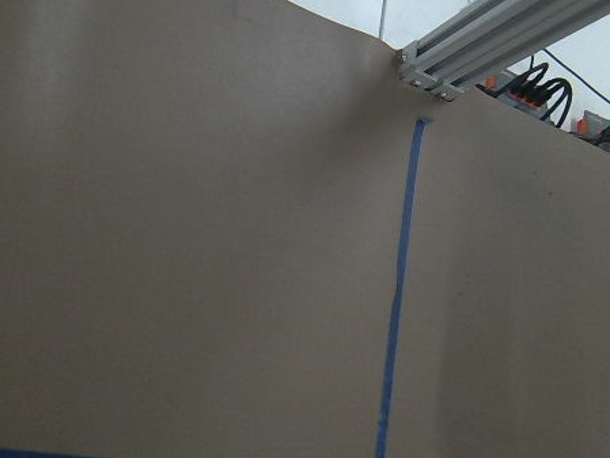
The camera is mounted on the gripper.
Estimate how far from the lens the spot at column 315, row 165 is. [mm]
545 mm
Distance between the spot at column 37, row 131 and the spot at column 167, row 146 please
[mm]
91 mm
Which is nearer in depth, the spot at column 37, row 131 or the spot at column 332, row 290?
The spot at column 37, row 131
How much is the distance from the spot at column 457, row 386 to the spot at column 332, row 290 (mm)?
158 mm
What is the direct line distance between the spot at column 237, row 7 and the spot at column 315, row 165 (mm)?
144 mm
If you measured from the camera, would the spot at column 457, row 386 or the spot at column 167, row 146 be closer?
The spot at column 167, row 146
Could you estimate how far the spot at column 237, row 7 is from the camera (mm)?
535 mm
how far away is the spot at column 194, row 42 from the camera in this shot
[mm]
510 mm
